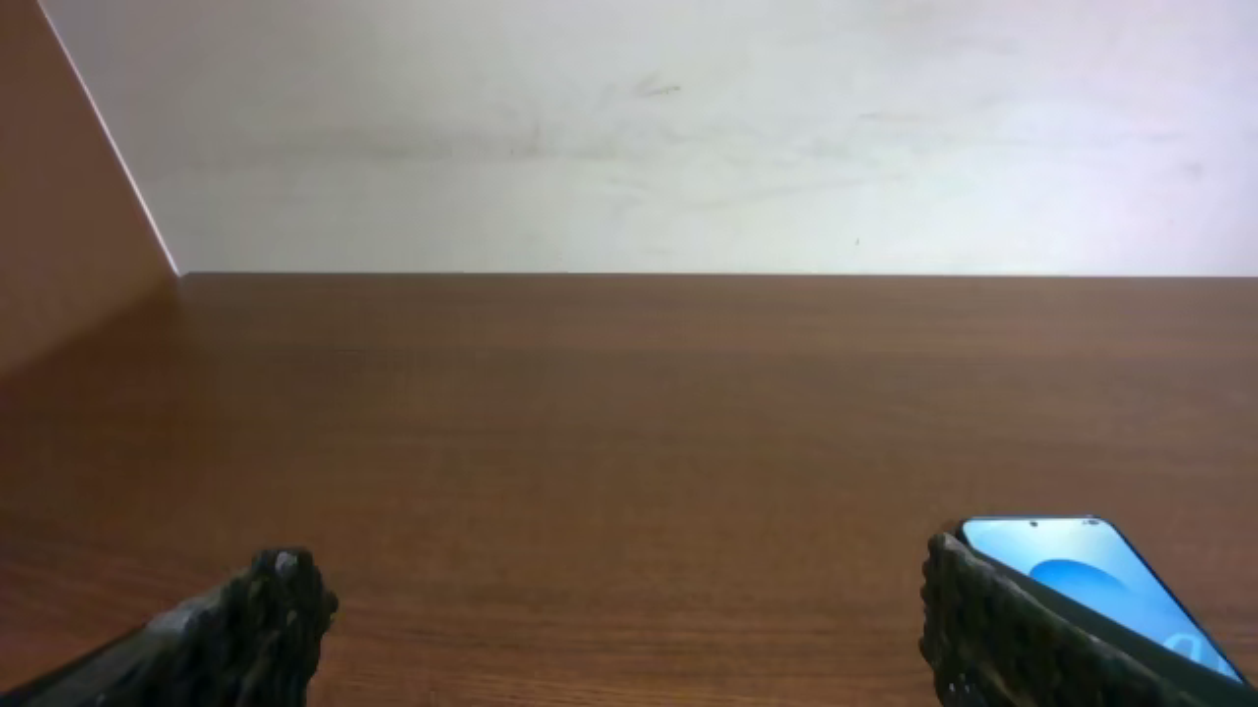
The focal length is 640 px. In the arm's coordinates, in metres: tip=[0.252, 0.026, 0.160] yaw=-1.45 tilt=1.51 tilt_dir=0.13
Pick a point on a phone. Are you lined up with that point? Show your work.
Phone: at (1072, 552)
Spot straight below the gripper: below the image
Error right in the image ≈ 0.204 m
Error up in the image ≈ 0.148 m
Image right, in the arm's axes = (cos(yaw), sin(yaw)) = (cos(-1.45), sin(-1.45)) = (0.121, -0.993)
Image up, in the arm's axes = (-sin(yaw), cos(yaw)) = (0.993, 0.121)
Move = error right × image right + error up × image up = 0.204 × (0.121, -0.993) + 0.148 × (0.993, 0.121) = (0.172, -0.185) m
New position = tip + move = (0.252, 0.026) + (0.172, -0.185) = (0.424, -0.159) m
Length of the move = √(0.172² + (-0.185)²) = 0.253 m
Lined up (within 0.02 m)? 0.253 ≥ 0.02, so no
